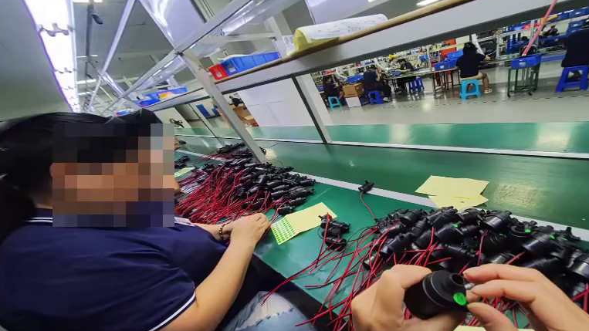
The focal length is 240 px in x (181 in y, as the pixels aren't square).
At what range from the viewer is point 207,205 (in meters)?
1.18

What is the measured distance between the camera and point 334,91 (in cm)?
692.7

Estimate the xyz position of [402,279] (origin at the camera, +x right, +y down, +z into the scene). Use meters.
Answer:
(0.075, 0.110, 0.155)

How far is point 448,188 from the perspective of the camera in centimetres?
60.3

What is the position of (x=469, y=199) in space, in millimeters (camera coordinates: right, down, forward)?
(464, 121, 546)

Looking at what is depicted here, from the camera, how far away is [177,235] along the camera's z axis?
68.2 centimetres

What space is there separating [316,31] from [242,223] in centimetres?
63.3

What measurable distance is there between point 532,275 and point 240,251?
621 millimetres

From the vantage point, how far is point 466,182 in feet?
1.95

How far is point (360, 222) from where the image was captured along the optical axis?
68.3 centimetres

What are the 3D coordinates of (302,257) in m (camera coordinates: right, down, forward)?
(0.024, 0.327, 0.653)

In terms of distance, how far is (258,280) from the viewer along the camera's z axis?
2.835 feet

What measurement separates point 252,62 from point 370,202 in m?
0.78

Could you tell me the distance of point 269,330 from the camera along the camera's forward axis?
2.121 feet

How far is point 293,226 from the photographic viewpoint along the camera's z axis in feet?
2.53
